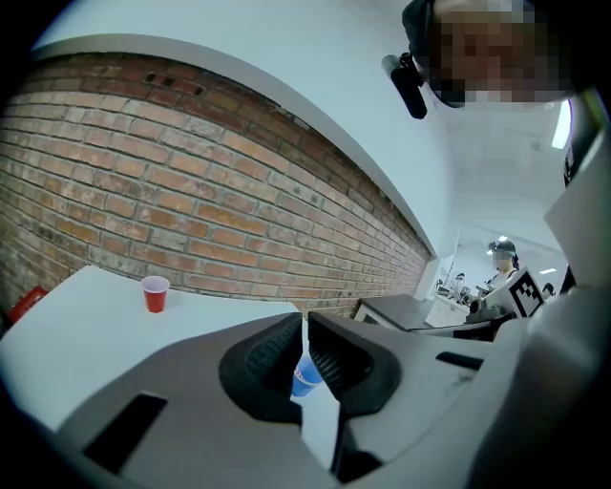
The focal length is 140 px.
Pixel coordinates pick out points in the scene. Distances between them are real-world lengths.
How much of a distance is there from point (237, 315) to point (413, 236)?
167.1 cm

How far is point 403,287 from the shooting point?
1.574 metres

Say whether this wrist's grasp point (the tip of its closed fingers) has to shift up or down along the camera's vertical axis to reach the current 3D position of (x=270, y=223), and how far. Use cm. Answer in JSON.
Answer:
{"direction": "up", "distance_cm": 12.2}

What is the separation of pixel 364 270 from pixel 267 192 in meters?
0.791

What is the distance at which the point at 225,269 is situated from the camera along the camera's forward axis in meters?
0.473

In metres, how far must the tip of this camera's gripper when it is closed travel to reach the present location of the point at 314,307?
0.724

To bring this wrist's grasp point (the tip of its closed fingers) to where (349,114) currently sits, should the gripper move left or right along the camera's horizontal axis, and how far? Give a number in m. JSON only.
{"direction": "right", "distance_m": 0.154}

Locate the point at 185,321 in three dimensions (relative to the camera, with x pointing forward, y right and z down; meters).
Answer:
(0.301, -0.326, 0.216)

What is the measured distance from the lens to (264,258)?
541mm

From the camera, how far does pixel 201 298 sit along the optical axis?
41.8cm

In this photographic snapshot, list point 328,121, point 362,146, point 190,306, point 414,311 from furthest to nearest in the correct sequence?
1. point 414,311
2. point 362,146
3. point 328,121
4. point 190,306

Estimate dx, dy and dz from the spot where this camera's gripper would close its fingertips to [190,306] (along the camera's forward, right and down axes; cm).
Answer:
(25.1, -36.4, 14.5)

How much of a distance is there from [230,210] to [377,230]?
863 mm

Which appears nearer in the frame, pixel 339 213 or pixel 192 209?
pixel 192 209

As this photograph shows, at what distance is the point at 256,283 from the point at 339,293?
0.531 metres

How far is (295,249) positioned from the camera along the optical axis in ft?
1.980

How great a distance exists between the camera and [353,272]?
0.872m

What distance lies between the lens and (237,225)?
0.460 meters

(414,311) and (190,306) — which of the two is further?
(414,311)

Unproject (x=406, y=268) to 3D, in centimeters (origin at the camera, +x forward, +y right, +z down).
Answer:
(144.0, 115.5, 29.9)

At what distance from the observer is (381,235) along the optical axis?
0.941 meters

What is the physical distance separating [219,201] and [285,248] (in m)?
0.300

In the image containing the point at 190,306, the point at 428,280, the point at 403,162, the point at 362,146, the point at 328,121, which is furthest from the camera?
the point at 428,280

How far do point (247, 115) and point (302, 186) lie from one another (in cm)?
32.5

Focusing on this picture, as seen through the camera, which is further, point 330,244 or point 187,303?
point 330,244

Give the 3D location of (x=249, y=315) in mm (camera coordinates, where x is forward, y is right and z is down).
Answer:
(449, -189, 251)

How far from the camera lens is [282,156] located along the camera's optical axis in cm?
47.4
